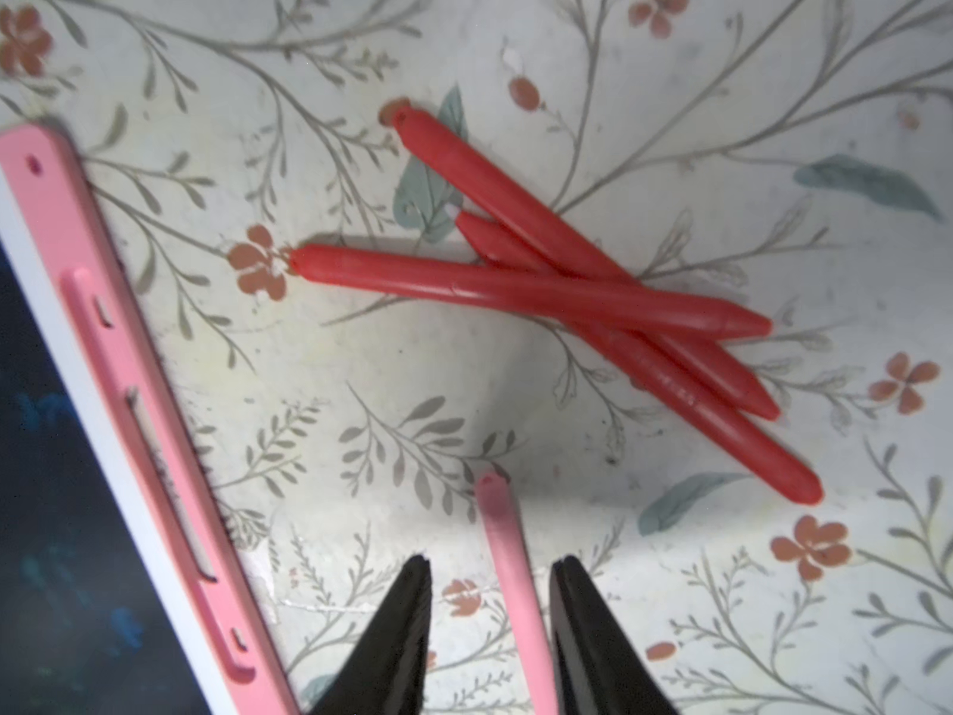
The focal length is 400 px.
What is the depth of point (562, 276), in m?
0.094
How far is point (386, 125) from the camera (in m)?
0.096
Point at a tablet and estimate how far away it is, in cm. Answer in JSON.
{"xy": [87, 616], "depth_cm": 12.4}
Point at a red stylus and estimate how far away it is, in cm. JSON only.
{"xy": [568, 299], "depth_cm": 9.3}
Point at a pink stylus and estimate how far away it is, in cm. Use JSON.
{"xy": [492, 493], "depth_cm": 11.1}
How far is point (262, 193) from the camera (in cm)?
10.1
